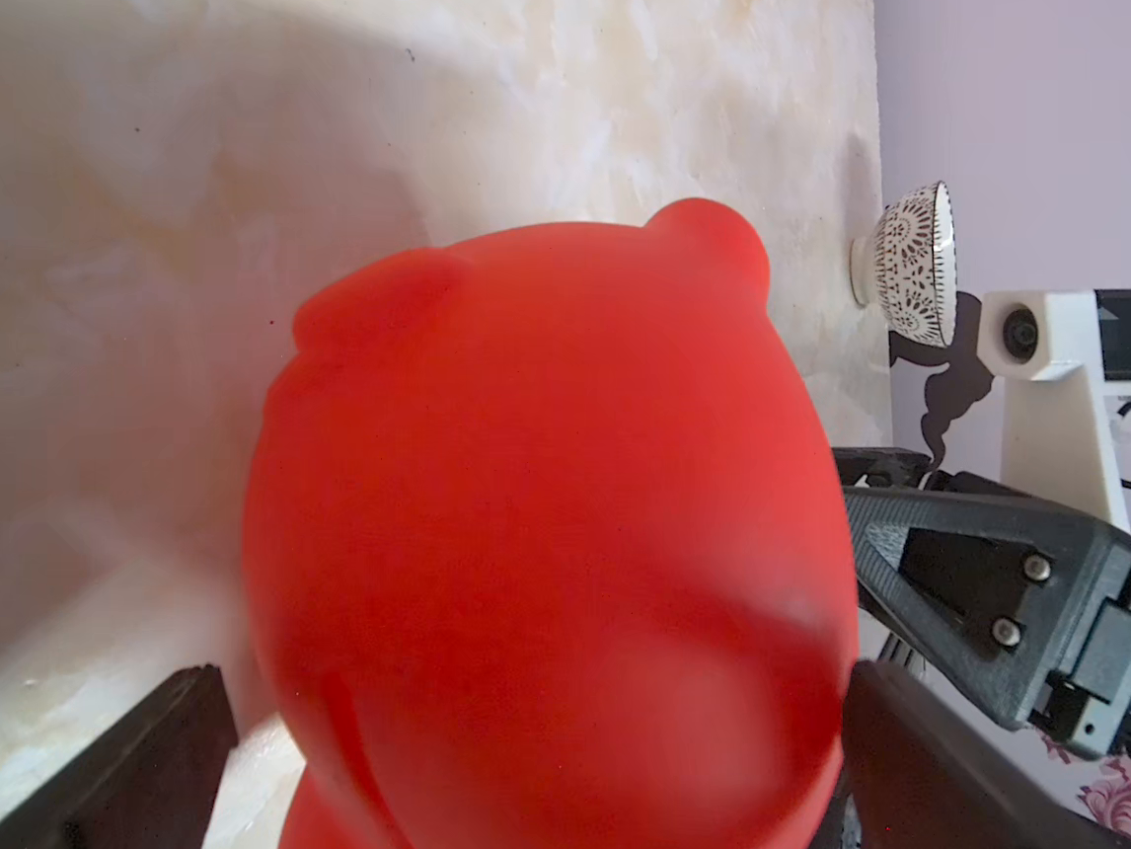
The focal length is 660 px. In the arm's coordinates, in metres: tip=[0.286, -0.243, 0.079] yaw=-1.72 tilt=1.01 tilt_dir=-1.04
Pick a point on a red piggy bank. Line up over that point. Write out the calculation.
Red piggy bank: pixel (549, 533)
Going straight down, the gripper lands at: (527, 707)
Error right in the picture: about -0.010 m (as if seen from straight overhead; perspective puts the point's pixel right of the landing spot)
Error up in the picture: about 0.026 m
Picture right, in the arm's axes = (cos(yaw), sin(yaw)) = (cos(-1.72), sin(-1.72)) = (-0.149, -0.989)
Picture up, in the arm's axes = (-sin(yaw), cos(yaw)) = (0.989, -0.149)
Move = error right * picture right + error up * picture up = -0.010 * (-0.149, -0.989) + 0.026 * (0.989, -0.149) = (0.027, 0.006) m
Target = tip + move = (0.286, -0.243) + (0.027, 0.006) = (0.313, -0.237) m
Distance to move = sqrt(0.027^2 + 0.006^2) = 0.028 m
Lined up before the move (within 0.02 m)? 0.028 >= 0.02, so no
